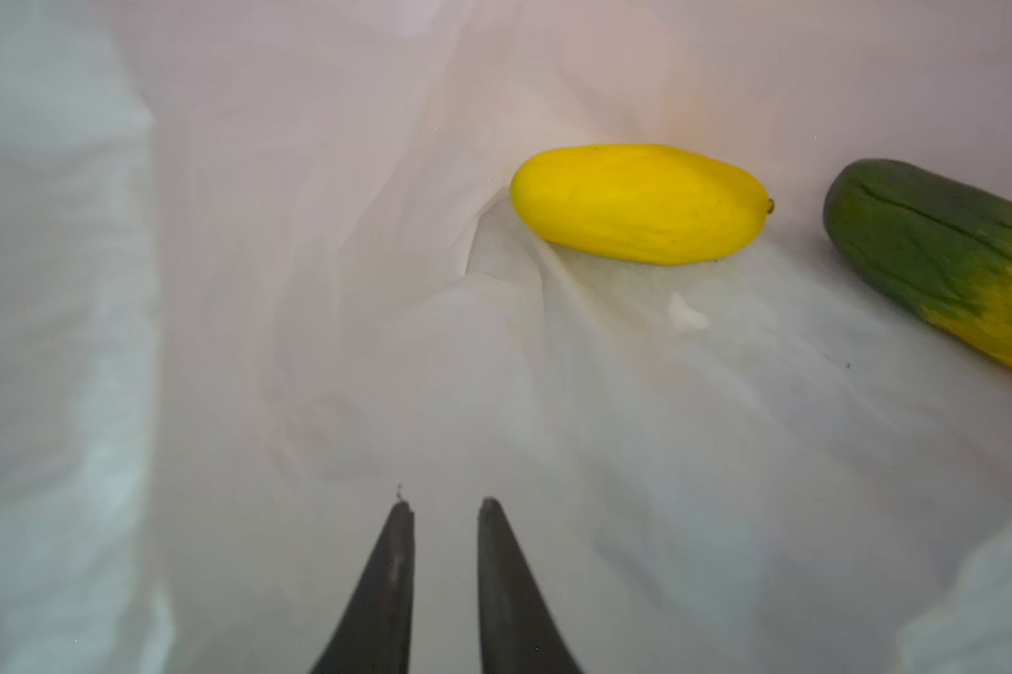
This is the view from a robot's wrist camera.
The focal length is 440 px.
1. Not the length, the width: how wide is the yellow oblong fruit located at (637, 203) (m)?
My estimate is 0.05 m.
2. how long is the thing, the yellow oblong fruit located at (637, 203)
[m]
It measures roughly 0.11 m.
